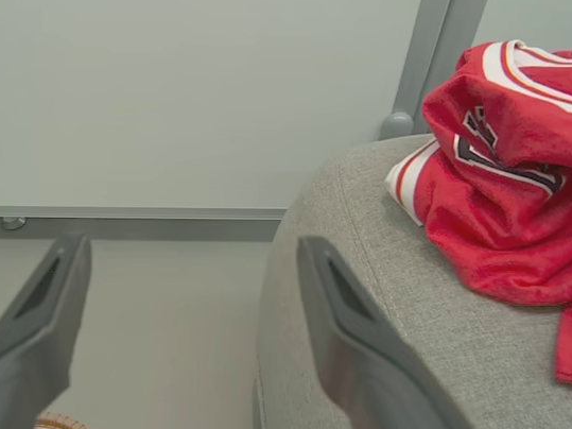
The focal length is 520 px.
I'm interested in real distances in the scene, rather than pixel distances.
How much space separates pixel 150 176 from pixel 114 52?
7.25 inches

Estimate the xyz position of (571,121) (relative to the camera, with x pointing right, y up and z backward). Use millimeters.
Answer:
(134, 45, -279)

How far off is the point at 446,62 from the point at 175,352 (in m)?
0.489

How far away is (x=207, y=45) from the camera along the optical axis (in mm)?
617

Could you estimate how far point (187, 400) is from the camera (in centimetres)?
59.2

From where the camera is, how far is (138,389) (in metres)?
0.592

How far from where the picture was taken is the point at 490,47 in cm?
38.1

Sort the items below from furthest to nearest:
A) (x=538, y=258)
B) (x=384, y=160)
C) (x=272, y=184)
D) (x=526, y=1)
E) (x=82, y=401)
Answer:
(x=272, y=184)
(x=526, y=1)
(x=82, y=401)
(x=384, y=160)
(x=538, y=258)

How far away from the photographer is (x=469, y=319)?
283 millimetres

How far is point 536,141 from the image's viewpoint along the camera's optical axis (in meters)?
0.276

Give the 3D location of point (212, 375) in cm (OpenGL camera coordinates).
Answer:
(-8.8, -19.4, -62.3)

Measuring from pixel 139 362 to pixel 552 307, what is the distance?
47.5cm

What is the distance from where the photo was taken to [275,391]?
1.300ft

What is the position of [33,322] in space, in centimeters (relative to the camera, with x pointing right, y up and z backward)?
(-4.0, -1.8, -7.7)

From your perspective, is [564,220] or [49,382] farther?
[564,220]

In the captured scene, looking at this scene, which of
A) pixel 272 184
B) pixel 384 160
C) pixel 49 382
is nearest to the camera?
pixel 49 382

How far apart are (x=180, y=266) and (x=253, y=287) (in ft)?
0.368

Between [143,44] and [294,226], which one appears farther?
[143,44]

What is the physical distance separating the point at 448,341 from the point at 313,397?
0.086 metres

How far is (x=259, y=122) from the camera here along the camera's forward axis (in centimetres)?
69.3

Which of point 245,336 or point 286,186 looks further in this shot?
point 286,186

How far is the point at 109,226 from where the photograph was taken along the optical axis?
0.810 m

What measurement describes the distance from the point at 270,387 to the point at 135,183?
40.4cm
